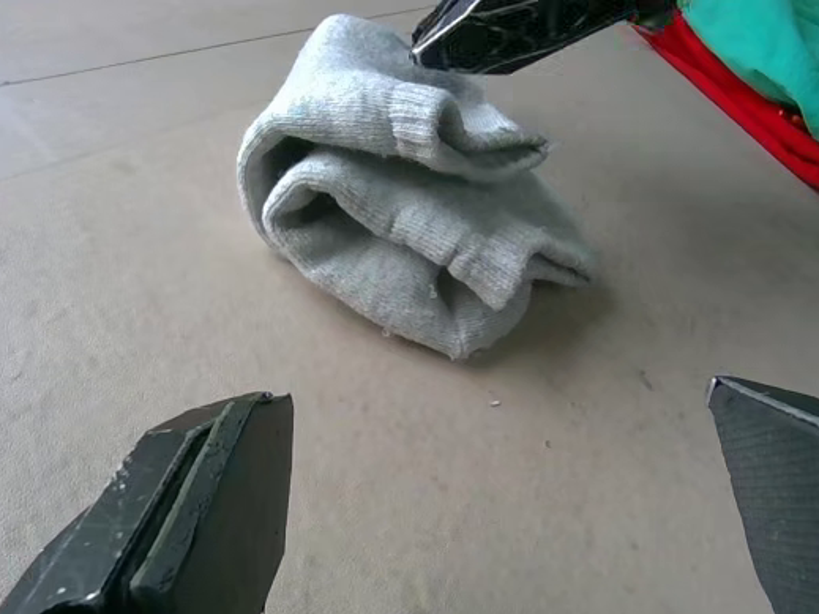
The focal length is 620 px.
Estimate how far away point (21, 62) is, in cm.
22.5
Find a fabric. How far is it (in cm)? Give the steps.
Location: (385, 180)
Edge pixels: (271, 101), (538, 279)
Size in the image = √((538 − 271)² + (279 − 101)²) = 321 px
Physical size ≈ 9.1 cm
Distance = focal length × physical size ÷ size in the image = 620 × 9.1 ÷ 321 = 17.6 cm
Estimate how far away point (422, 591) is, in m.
0.14
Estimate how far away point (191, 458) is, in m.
0.07
